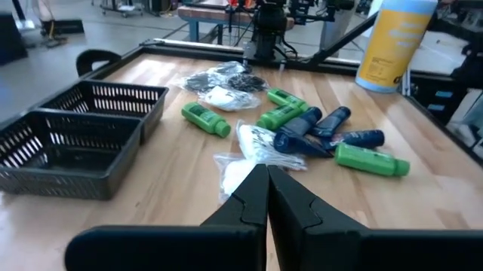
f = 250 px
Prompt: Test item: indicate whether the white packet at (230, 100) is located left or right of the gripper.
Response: left

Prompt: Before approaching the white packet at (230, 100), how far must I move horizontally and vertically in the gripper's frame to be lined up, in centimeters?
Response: left 3.6; down 4.2

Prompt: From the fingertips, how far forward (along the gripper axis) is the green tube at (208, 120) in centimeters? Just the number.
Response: 29.7

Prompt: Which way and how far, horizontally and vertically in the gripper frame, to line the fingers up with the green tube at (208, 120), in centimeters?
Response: left 6.9; down 5.9

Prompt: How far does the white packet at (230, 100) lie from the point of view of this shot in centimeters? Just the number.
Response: 48.5

